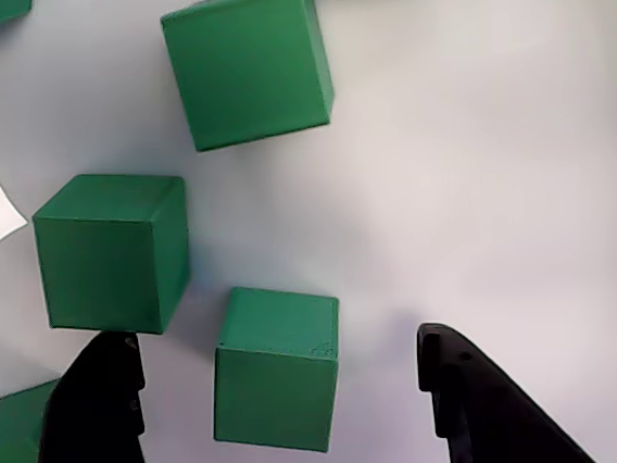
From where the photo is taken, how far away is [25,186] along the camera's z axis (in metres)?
0.117

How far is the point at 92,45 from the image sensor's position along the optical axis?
0.342 feet

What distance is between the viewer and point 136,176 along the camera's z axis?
0.112 metres

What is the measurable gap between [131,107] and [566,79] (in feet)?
0.272

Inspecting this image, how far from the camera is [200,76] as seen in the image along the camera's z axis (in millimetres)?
80

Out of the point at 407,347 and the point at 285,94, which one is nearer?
the point at 285,94

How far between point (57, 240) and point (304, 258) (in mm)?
51

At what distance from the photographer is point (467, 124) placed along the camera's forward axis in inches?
4.13

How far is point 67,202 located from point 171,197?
19 millimetres

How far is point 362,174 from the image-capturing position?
11.2cm

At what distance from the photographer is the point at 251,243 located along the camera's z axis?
4.74 inches

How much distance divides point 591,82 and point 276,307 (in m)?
0.075

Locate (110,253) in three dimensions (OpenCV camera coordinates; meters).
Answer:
(-0.032, 0.004, 0.092)

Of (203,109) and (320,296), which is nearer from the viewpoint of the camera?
(203,109)

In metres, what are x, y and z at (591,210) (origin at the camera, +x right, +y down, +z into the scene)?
(0.056, -0.004, 0.108)

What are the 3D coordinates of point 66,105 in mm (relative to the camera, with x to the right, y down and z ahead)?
(-50, -25, 110)

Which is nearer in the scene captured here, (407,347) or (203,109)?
(203,109)

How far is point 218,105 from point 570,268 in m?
0.078

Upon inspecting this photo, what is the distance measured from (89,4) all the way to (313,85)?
5.3cm

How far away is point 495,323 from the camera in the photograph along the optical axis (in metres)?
0.122

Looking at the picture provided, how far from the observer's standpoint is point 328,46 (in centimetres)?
10.1
